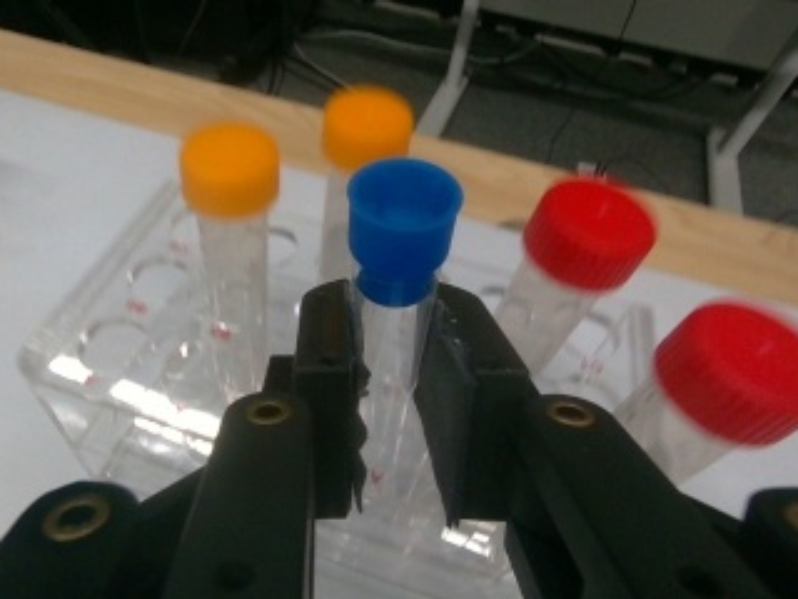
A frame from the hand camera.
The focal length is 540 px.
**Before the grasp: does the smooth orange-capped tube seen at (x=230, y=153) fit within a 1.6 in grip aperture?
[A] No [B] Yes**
B

